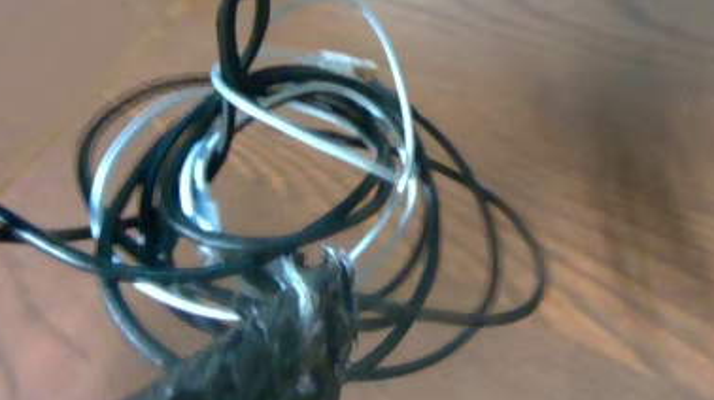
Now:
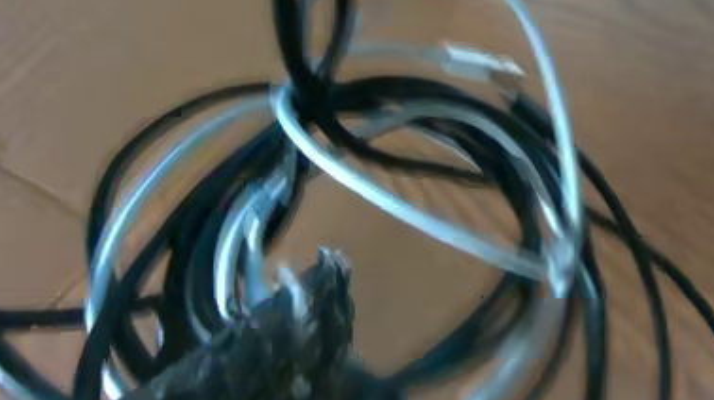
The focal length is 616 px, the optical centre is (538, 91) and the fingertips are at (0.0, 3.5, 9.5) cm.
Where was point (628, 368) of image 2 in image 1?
[461, 284]
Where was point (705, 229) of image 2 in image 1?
[523, 176]
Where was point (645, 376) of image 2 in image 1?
[478, 290]
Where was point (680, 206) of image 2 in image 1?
[505, 160]
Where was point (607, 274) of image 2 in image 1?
[446, 215]
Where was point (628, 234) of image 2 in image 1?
[470, 181]
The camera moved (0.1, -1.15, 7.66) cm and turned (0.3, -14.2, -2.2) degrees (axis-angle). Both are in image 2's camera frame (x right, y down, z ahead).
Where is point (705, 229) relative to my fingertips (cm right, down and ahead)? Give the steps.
Match in image 1: (523, 176)
Lens distortion: small
Corrected for the turn = (523, 176) rotated by (-0.3, 14.2, 2.2) degrees = (675, 184)
Shift in y = 184 − 229 = -45 px
Pixels from centre = 184 − 91 = 93 px
Depth = (focal length × move down − pixels from centre × move ahead) / shift = (616 × (-1.15) − 93 × 7.66) / (-45) = (-708.4 − 712.38) / (-45) = -1420.78 / (-45) = 31.6 cm
Right of the camera = (x − centre x) × depth / focal length = (705 − 538) × 31.6 / 616 = 8.6 cm
Down from the camera = (y − centre y) × depth / focal length = (229 − 91) × 31.6 / 616 = 7.1 cm
From the fingertips = (right, down, depth) − fingertips = (8.6, 7.1, 31.6) − (0.0, 3.5, 9.5) = (8.6, 3.6, 22.1) cm
Between the fingers? no
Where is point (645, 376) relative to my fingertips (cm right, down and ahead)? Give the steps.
Match in image 1: (478, 290)
Lens distortion: small
Corrected for the turn = (478, 290) rotated by (-0.3, 14.2, 2.2) degrees = (624, 295)
Shift in y = 295 − 376 = -81 px
Pixels from centre = 295 − 91 = 204 px
Depth = (focal length × move down − pixels from centre × move ahead) / shift = (616 × (-1.15) − 204 × 7.66) / (-81) = (-708.4 − 1562.64) / (-81) = -2271.04 / (-81) = 28.0 cm
Right of the camera = (x − centre x) × depth / focal length = (645 − 538) × 28.0 / 616 = 4.9 cm
Down from the camera = (y − centre y) × depth / focal length = (376 − 91) × 28.0 / 616 = 13.0 cm
From the fingertips = (right, down, depth) − fingertips = (4.9, 13.0, 28.0) − (0.0, 3.5, 9.5) = (4.9, 9.5, 18.5) cm
Between the fingers? no
